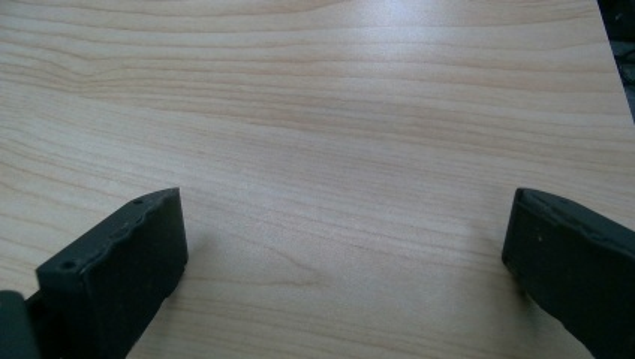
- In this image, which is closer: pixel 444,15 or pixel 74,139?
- Pixel 74,139.
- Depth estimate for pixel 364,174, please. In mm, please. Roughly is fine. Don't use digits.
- One hundred ten millimetres.
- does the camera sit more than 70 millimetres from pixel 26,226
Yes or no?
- Yes.
